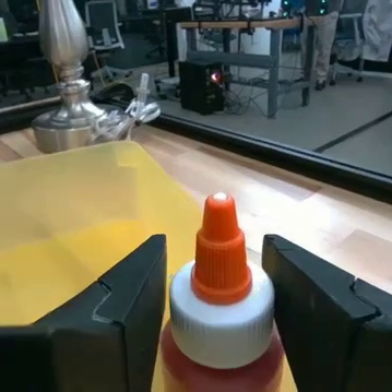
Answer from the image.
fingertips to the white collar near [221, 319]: 2.8 centimeters
